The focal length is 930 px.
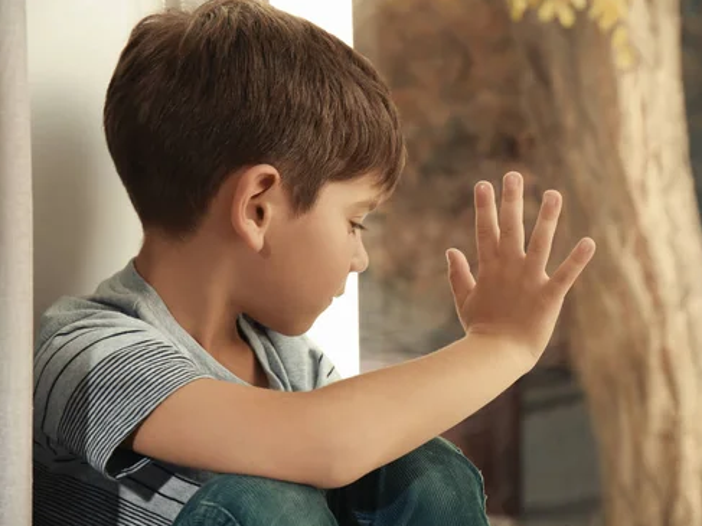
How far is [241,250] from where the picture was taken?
31.8 inches

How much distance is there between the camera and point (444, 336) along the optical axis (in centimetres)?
189

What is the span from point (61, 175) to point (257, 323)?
0.78ft

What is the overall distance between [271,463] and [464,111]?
1.31 metres

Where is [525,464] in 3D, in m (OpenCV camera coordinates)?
(0.35, 0.40, 1.87)

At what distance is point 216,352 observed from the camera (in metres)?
0.88

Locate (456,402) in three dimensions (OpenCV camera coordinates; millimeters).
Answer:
(82, 109, 726)

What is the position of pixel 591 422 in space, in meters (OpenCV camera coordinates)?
(0.49, 0.32, 1.89)

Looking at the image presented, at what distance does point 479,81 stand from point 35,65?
114 centimetres

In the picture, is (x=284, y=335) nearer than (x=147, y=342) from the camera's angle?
No

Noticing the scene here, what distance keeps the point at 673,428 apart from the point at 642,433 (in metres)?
0.06

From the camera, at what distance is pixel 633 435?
1.89 meters

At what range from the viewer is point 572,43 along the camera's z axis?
73.6 inches

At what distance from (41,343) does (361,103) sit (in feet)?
1.11

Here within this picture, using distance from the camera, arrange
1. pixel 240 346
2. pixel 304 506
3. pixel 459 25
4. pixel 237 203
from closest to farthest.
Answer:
pixel 304 506, pixel 237 203, pixel 240 346, pixel 459 25

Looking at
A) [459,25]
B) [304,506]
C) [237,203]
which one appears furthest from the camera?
[459,25]

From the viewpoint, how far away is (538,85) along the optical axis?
1861 millimetres

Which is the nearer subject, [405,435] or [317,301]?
[405,435]

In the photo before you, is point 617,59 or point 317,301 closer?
point 317,301

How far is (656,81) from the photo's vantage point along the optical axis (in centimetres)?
181

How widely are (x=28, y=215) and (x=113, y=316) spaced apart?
17 cm

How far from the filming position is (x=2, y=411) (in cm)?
58

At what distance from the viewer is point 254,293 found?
0.83 metres
